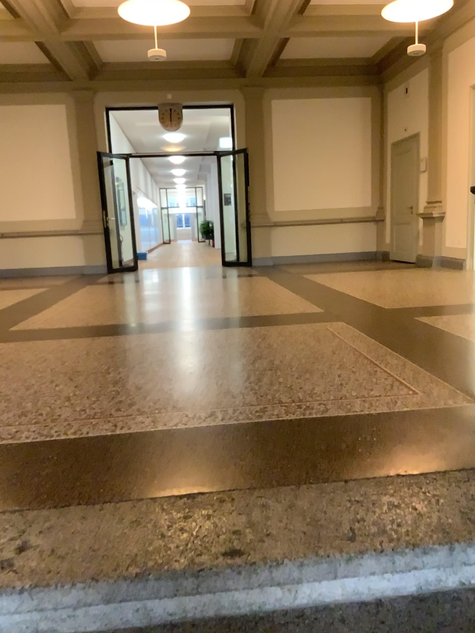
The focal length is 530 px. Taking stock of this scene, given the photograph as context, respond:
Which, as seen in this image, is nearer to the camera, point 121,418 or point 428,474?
point 428,474

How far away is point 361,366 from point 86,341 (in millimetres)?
1945

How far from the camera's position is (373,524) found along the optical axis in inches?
55.1

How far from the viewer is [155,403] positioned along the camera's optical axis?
7.87 ft

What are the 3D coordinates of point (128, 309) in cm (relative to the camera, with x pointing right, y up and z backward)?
(-99, 0, -487)

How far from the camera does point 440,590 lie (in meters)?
1.32

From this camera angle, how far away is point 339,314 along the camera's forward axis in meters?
4.33

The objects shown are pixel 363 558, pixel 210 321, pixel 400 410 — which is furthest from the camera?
pixel 210 321

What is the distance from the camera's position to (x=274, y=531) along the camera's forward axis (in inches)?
54.3

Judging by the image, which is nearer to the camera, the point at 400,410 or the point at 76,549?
the point at 76,549

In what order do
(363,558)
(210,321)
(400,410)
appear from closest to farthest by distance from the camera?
(363,558) → (400,410) → (210,321)

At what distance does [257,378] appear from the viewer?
2.74m

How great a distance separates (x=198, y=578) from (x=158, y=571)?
0.10 meters

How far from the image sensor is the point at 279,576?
1268 millimetres

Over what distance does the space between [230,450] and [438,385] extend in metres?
1.16

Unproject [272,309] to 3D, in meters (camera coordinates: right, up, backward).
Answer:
(0.31, 0.00, -4.66)

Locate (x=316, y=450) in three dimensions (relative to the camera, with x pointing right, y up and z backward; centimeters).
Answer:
(28, -49, -185)

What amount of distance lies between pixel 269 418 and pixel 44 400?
111 centimetres

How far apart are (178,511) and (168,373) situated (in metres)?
1.42

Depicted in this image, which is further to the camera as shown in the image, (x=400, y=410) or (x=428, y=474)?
(x=400, y=410)

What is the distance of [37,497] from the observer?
160 centimetres

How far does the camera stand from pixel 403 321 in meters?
3.93

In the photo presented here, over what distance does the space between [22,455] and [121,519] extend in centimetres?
64
